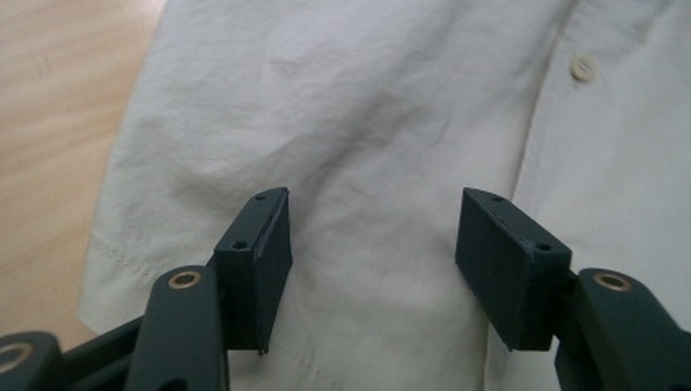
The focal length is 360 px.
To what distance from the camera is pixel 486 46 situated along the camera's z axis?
150mm

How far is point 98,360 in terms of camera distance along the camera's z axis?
59 millimetres

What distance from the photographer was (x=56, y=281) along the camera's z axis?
0.11m

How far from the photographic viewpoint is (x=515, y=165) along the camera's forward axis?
0.12 meters

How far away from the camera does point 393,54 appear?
136 millimetres

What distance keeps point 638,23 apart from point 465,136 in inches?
4.69

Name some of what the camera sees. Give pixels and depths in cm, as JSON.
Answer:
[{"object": "button", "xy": [580, 67], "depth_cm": 14.9}]

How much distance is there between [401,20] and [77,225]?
0.14 m

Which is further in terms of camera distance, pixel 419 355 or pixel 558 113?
pixel 558 113

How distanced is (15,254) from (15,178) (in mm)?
30

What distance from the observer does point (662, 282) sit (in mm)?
97

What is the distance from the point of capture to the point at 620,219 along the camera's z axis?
0.11 meters

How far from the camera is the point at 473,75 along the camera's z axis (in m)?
0.14

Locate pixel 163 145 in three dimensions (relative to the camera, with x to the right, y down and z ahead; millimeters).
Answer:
(-56, -15, 109)

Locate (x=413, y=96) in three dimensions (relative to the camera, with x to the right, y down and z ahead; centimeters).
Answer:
(2.4, -3.6, 12.8)

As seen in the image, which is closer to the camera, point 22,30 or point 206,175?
point 206,175

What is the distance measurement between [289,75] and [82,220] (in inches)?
3.35

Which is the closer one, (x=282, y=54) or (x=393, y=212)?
(x=393, y=212)
